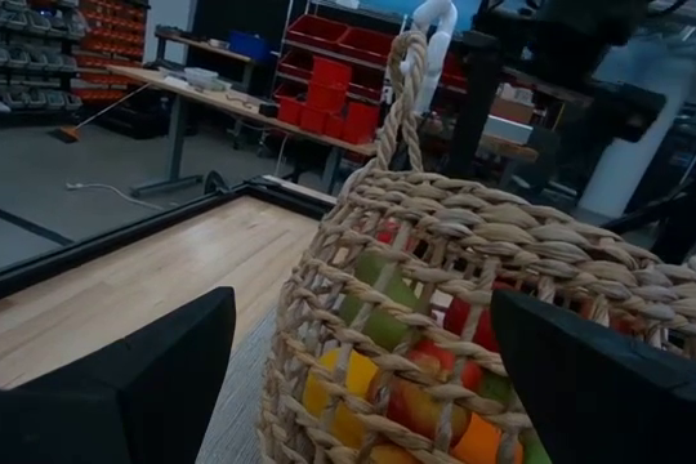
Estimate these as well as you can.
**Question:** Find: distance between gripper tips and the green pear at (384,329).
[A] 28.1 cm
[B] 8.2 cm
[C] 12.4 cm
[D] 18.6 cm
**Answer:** B

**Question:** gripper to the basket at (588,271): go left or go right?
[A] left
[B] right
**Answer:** B

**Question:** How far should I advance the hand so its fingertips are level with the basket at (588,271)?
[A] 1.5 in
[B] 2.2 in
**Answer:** B

